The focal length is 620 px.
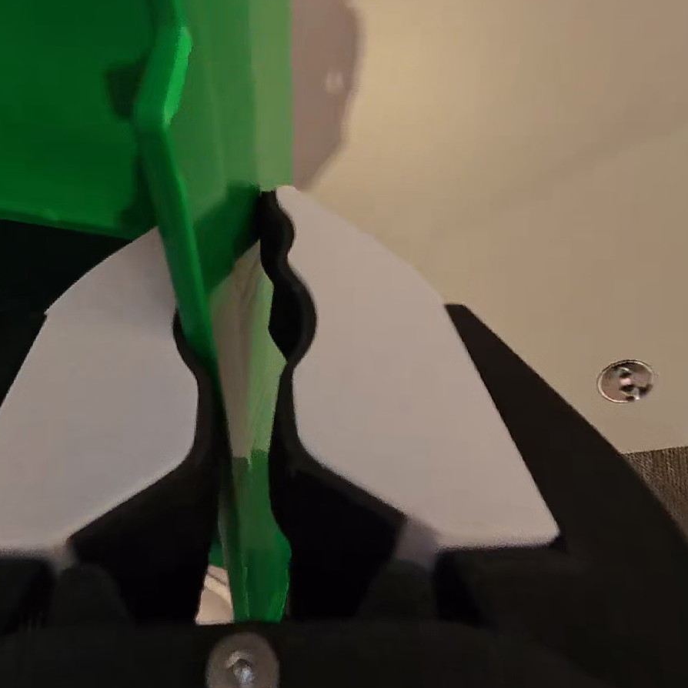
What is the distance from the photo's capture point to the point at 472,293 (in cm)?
41.9

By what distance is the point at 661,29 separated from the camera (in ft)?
1.084

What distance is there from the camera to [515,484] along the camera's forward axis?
7.7 cm

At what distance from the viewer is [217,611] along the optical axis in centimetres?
43.1

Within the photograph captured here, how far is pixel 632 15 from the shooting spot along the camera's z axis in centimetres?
32.5

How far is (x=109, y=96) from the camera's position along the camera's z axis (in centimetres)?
16.4

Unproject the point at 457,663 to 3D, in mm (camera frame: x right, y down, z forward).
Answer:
(8, 25, 58)

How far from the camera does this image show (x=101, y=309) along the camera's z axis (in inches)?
3.61

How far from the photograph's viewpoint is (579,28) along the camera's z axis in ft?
1.078

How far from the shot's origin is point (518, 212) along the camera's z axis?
38.7 centimetres
